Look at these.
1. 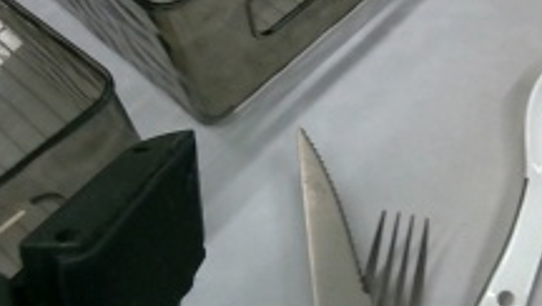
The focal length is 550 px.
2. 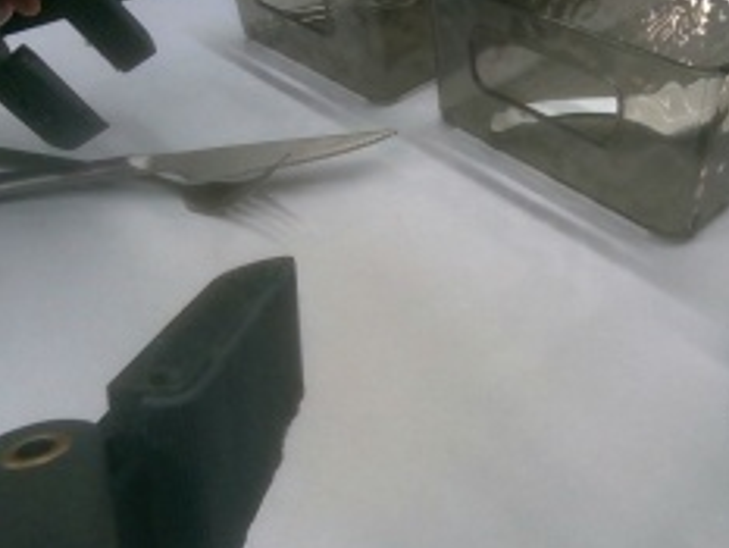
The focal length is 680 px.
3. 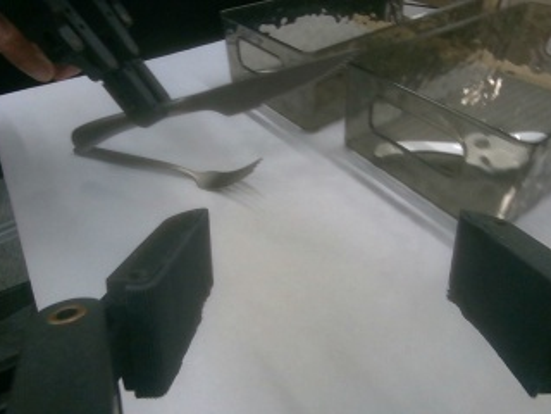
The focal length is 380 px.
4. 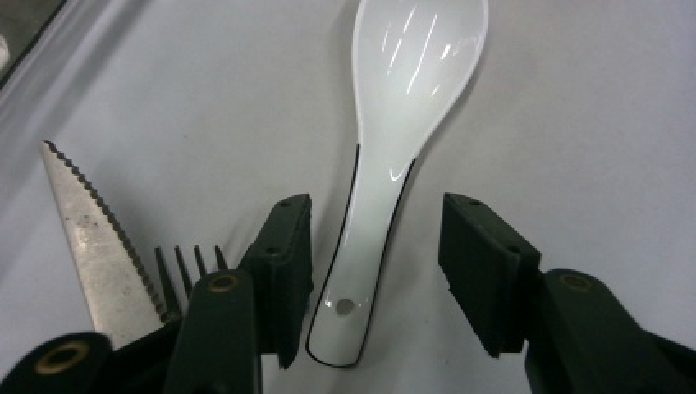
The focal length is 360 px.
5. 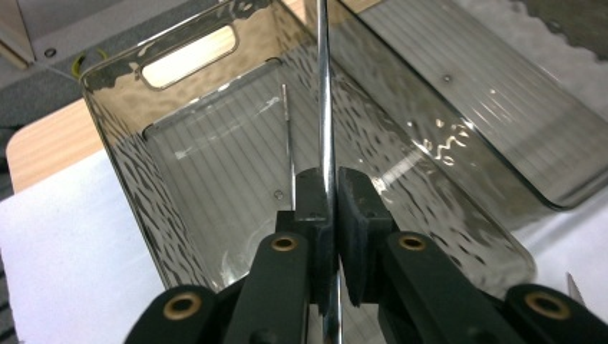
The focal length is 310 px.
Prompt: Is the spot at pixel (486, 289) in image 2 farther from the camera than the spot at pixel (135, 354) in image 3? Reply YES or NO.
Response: YES

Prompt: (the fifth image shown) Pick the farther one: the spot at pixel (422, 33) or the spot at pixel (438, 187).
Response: spot at pixel (422, 33)

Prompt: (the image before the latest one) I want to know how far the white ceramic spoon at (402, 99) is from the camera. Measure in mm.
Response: 119

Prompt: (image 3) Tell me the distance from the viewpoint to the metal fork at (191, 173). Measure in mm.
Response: 315

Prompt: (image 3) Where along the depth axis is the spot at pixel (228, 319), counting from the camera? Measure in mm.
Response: 214

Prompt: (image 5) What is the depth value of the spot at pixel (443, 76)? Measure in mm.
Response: 282

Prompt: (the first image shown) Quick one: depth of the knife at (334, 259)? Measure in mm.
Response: 200

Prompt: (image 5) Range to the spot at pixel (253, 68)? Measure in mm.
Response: 302

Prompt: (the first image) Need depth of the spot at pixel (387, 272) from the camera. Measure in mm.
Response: 210

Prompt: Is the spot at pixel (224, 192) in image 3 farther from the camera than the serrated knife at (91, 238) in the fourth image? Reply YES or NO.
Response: YES

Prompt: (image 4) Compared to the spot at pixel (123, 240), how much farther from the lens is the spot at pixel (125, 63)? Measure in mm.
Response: 24

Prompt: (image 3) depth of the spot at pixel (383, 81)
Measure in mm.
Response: 259

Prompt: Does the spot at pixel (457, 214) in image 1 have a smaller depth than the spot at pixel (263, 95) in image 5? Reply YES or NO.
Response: YES

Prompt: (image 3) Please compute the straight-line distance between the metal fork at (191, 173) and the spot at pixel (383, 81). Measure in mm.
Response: 166

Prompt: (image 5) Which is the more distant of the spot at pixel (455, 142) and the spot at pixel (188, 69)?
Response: spot at pixel (188, 69)

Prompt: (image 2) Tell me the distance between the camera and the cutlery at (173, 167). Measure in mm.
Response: 338

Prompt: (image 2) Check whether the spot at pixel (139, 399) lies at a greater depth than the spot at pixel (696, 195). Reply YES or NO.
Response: NO

